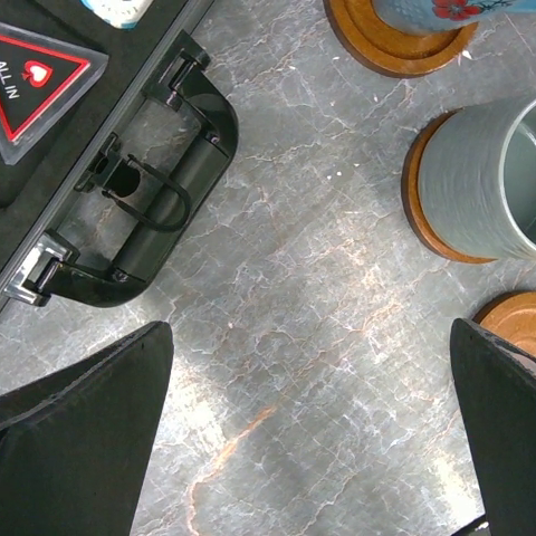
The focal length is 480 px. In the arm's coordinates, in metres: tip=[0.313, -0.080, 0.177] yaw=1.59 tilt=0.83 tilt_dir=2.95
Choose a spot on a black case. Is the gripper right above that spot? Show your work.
Black case: pixel (16, 200)
Going straight down, the gripper lands at: (250, 279)
Offset right in the image ~ -0.116 m
Offset up in the image ~ 0.046 m
Image right, in the arm's axes = (cos(yaw), sin(yaw)) = (cos(1.59), sin(1.59)) = (-0.019, 1.000)
Image up, in the arm's axes = (-sin(yaw), cos(yaw)) = (-1.000, -0.019)
Move = offset right * image right + offset up * image up = -0.116 * (-0.019, 1.000) + 0.046 * (-1.000, -0.019) = (-0.044, -0.117) m
Target = tip + move = (0.313, -0.080) + (-0.044, -0.117) = (0.269, -0.197) m
Distance to move = sqrt((-0.044)**2 + (-0.117)**2) = 0.125 m
Lined up (within 0.02 m)? 0.125 >= 0.02, so no
